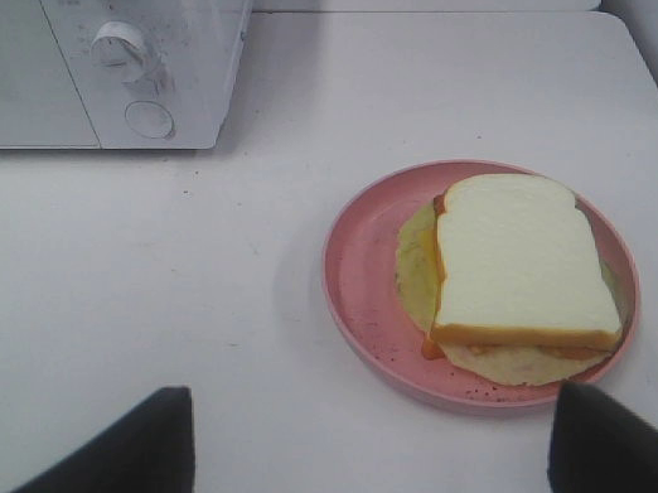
Query: How much space is there between your fingertips and the pink plate seen at (363, 305)? Answer in a sentence.
Result: From the fingertips, the distance to the pink plate seen at (363, 305) comes to 12.2 inches.
Query: I'm aiming for the sandwich seen at (518, 259): left or right from here? Answer in a sentence.
Result: The side of the gripper that the sandwich seen at (518, 259) is on is the right.
Query: Does the TCP fall short of the sandwich seen at (518, 259) after 7 inches along its heading? Write 1 for yes and 0 for no.
Result: 1
